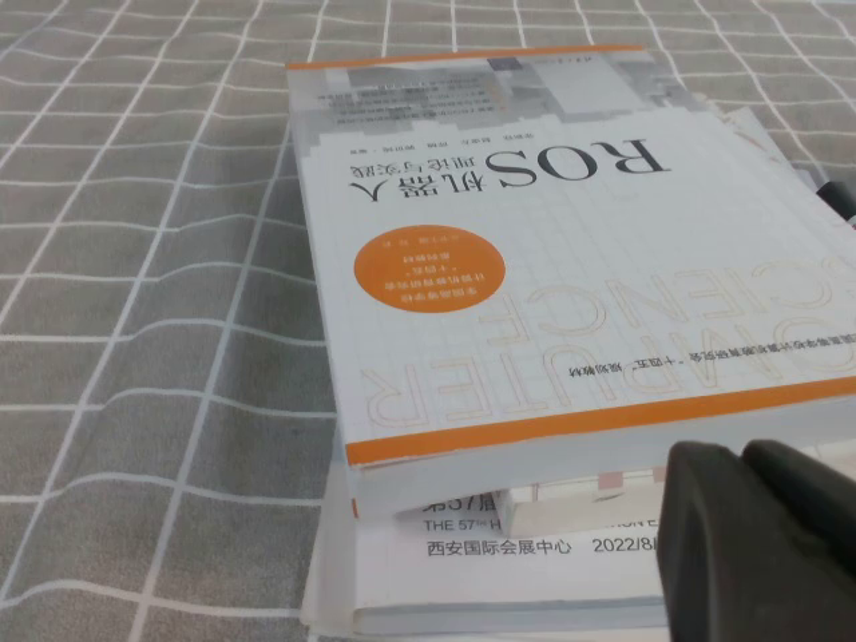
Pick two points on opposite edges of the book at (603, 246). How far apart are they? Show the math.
Actual size ≈ 19.7 cm
Edges: (319, 292), (832, 209)
Size in the image = √((832 − 319)² + (292 − 209)²) = 520 px
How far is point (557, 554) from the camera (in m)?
0.235
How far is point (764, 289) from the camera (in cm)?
27.0
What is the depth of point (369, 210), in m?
0.305
